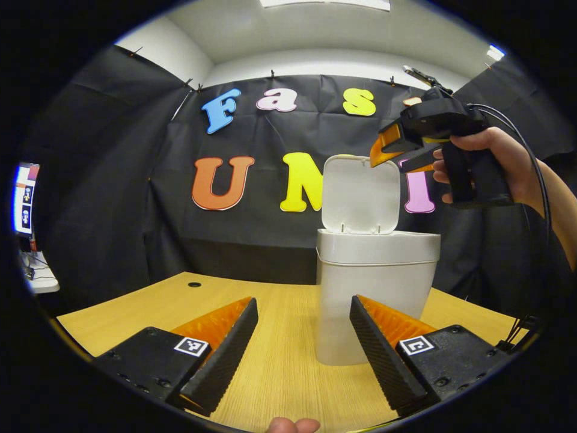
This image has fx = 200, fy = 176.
closer to camera: the bin at (372, 288) or the lid at (360, 193)?
the bin
Figure out whether point (193, 128) or point (309, 341) is nearer the camera.
point (309, 341)
What's the range from the camera to point (172, 308)? Spell it out.
thirty-nine centimetres
